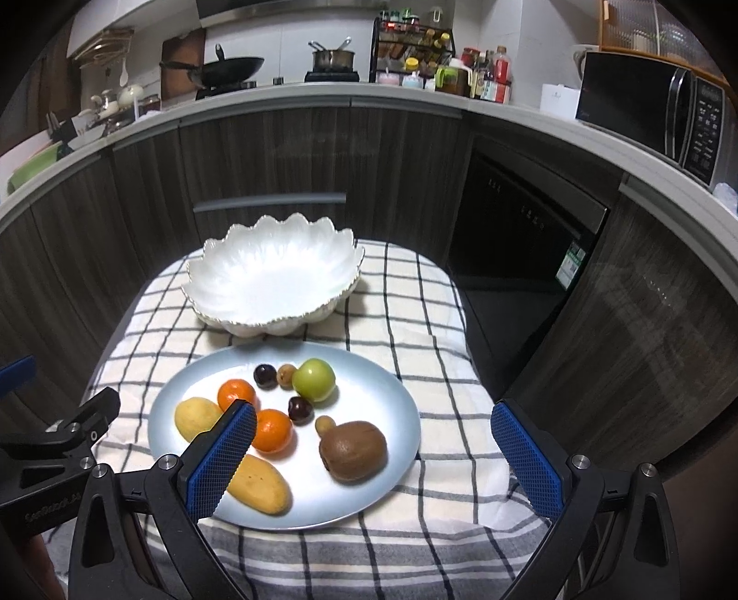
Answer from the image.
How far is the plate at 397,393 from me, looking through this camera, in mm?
317
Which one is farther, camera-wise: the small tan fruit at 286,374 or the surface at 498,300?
surface at 498,300
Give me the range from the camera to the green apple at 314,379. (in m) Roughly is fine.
0.29
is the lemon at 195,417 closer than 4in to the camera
no
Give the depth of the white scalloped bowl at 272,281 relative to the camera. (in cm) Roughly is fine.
47
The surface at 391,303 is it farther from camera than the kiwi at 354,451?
yes
